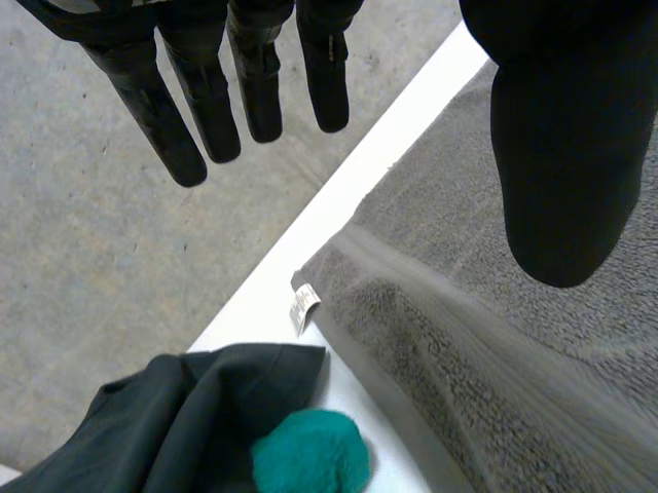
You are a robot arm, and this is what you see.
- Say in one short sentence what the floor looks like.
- The floor is speckled grey and looks like bare concrete.
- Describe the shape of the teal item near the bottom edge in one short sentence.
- It is a rounded, bunched-up lump.
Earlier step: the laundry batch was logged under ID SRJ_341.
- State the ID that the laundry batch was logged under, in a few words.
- SRJ_341
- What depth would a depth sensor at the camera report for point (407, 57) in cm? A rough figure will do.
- I'd estimate 68 cm.
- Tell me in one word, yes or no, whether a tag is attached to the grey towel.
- Yes
